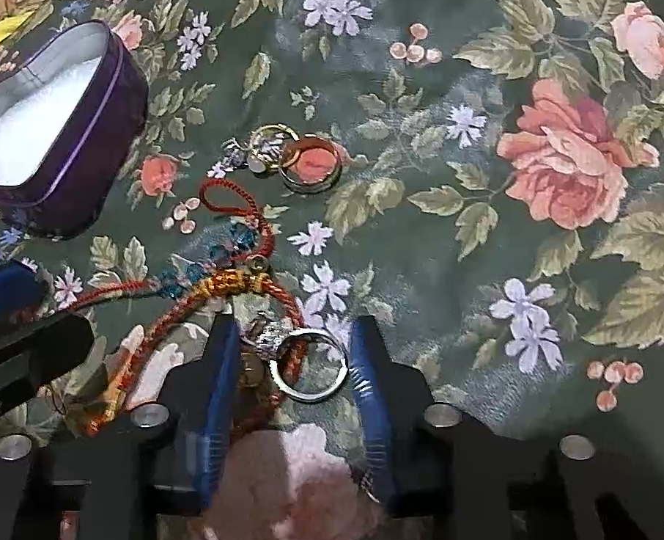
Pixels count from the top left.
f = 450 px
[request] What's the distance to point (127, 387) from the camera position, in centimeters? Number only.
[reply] 12.7
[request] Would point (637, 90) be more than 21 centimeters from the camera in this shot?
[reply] No
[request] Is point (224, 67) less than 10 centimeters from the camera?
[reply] No
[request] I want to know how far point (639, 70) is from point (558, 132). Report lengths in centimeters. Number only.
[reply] 4.4
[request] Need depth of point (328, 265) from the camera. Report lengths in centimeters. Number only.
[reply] 13.3
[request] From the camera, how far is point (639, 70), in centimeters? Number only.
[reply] 12.5
